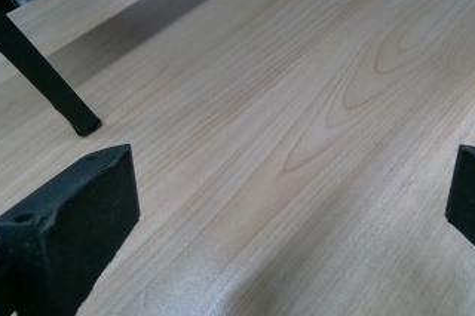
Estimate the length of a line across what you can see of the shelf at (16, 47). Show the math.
True span ≈ 2.1 cm
Edges: (6, 57), (27, 38)
Apparent span = √((27 − 6)² + (57 − 38)²) = 28 px
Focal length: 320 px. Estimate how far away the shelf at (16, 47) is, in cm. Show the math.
Distance from the camera = focal length × true span ÷ apparent span = 320 × 2.1 ÷ 28 = 24.0 cm
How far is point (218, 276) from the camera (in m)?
0.191
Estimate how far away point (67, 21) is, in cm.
53.4
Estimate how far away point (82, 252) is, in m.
0.070
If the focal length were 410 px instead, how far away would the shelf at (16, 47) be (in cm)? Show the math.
Distance from the camera = focal length × true span ÷ apparent span = 410 × 2.1 ÷ 28 = 30.8 cm
